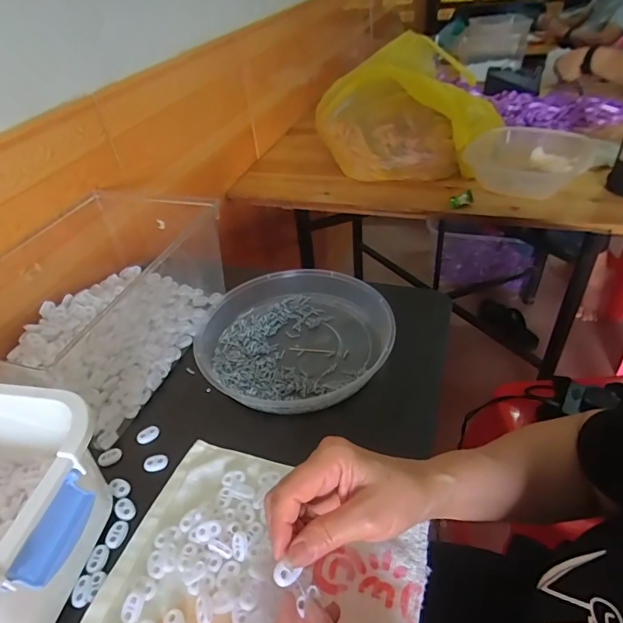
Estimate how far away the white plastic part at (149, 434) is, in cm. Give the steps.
Edge pixels: (137, 442), (159, 428)
Real size: about 2.7 cm
Size in pixels = sqrt((159 - 137)^2 + (442 - 428)^2) = 26 px
Focal length: about 450 px
Distance from the camera = focal length * real size / size in pixels = 450 * 2.7 / 26 = 46.7 cm
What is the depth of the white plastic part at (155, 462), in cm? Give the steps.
Edge pixels: (143, 467), (168, 459)
Real size: about 2.6 cm
Size in pixels = sqrt((168 - 143)^2 + (467 - 459)^2) = 26 px
Distance from the camera = focal length * real size / size in pixels = 450 * 2.6 / 26 = 45.0 cm
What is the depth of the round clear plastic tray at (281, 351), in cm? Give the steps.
Edge pixels: (193, 341), (395, 341)
Real size: about 25.1 cm
Size in pixels = 395 - 193 = 202 px
Distance from the camera = focal length * real size / size in pixels = 450 * 25.1 / 202 = 55.9 cm
